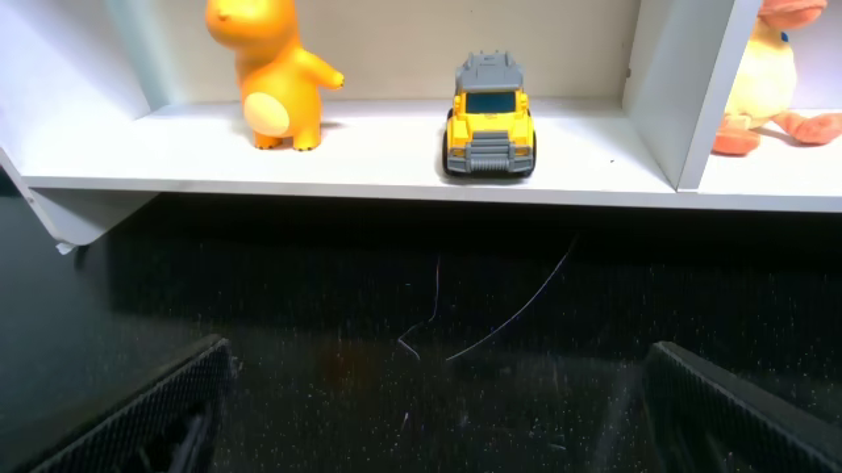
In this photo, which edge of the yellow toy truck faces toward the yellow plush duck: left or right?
right
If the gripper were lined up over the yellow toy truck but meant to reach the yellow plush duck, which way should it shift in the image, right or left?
right
